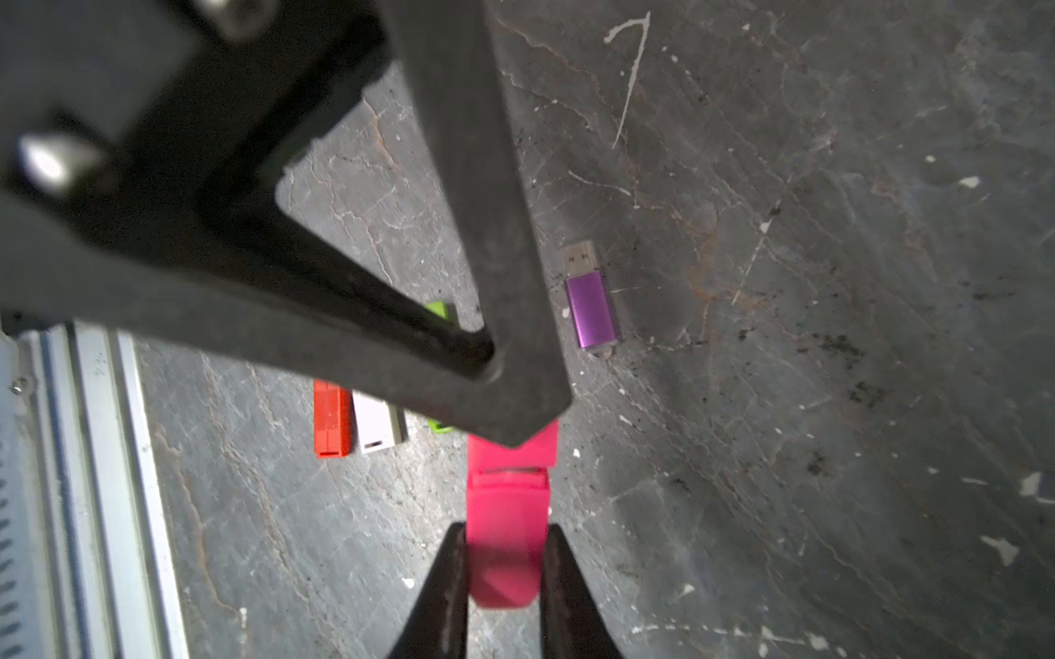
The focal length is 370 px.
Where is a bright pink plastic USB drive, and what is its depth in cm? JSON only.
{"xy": [505, 513], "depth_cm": 8.3}
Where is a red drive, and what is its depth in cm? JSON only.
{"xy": [331, 419], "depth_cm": 18.3}
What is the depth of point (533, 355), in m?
0.060
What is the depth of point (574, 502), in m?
0.166
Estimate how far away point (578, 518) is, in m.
0.165
